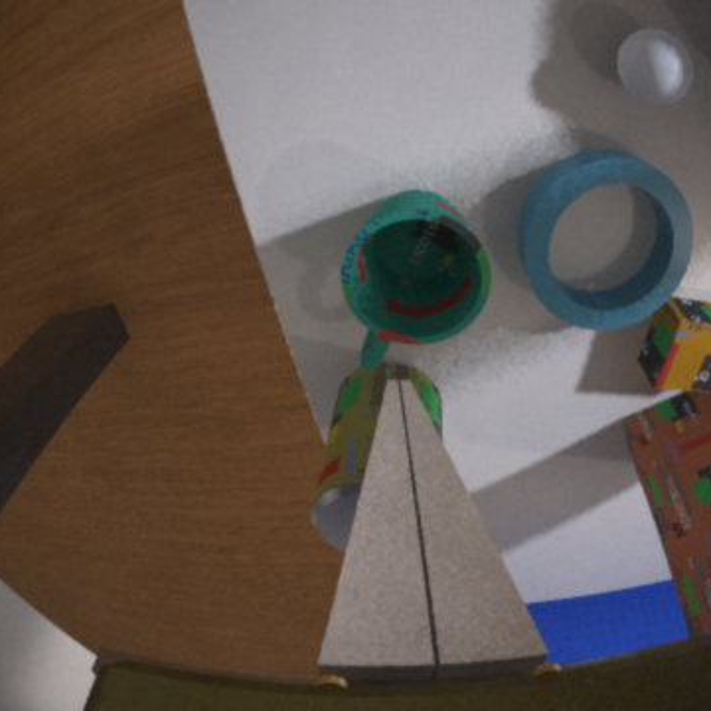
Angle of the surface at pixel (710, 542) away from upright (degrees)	0
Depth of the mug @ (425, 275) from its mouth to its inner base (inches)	2.2
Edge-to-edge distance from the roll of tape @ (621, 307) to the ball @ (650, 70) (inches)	1.2
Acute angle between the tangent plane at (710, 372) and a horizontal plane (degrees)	0
